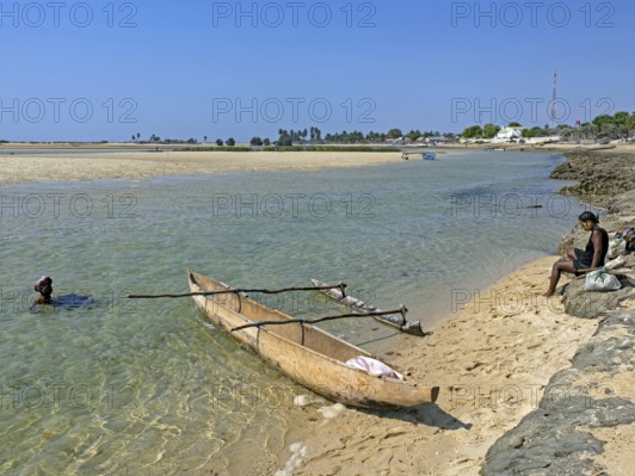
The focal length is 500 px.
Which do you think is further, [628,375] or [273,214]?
[273,214]

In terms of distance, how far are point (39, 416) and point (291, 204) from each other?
75.4ft

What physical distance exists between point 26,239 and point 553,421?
60.8 feet

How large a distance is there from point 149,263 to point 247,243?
13.2ft

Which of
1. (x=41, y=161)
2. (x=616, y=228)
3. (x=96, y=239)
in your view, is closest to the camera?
(x=616, y=228)

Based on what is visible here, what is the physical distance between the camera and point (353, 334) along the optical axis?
10212mm

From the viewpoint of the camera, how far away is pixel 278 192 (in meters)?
36.4

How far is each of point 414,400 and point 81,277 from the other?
36.4ft

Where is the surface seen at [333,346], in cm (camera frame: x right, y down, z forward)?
(27, 180, 833)

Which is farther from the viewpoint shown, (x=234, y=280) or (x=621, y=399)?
(x=234, y=280)

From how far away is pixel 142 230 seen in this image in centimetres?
2058

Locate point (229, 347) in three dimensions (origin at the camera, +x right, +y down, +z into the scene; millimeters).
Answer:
(-1652, 2071, 9503)

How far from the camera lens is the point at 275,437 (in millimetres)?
6679

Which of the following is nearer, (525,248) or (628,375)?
(628,375)

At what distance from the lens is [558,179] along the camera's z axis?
47.3 m

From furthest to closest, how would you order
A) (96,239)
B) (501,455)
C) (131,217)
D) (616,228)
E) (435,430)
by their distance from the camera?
(131,217) > (96,239) > (616,228) > (435,430) > (501,455)

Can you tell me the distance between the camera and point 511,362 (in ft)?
25.6

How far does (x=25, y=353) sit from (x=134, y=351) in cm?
188

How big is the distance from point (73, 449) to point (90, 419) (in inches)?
27.3

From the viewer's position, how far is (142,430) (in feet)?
22.7

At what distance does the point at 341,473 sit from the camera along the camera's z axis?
5706 millimetres

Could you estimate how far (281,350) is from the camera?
324 inches

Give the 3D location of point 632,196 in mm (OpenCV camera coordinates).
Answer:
(15107, -2005, 23755)
